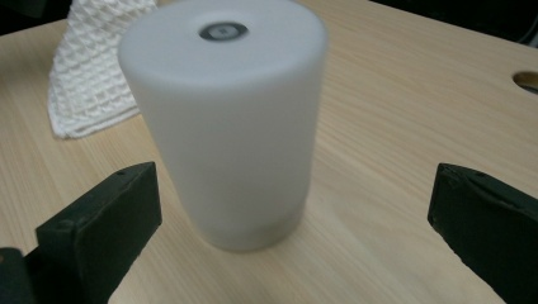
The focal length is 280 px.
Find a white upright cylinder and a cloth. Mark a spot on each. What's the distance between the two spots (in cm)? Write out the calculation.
White upright cylinder: pixel (229, 114), depth ≈ 9.8 cm
Cloth: pixel (89, 69), depth ≈ 26.3 cm
Offset in the image plane ≈ 17.1 cm
Depth offset = 26.3 - 9.8 = 16.5 cm
Distance = √(offset in the image plane² + depth offset²) = √(17.1² + 16.5²) = 23.8 cm
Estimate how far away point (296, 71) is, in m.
0.10
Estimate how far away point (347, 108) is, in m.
0.26
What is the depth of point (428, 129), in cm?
24.0
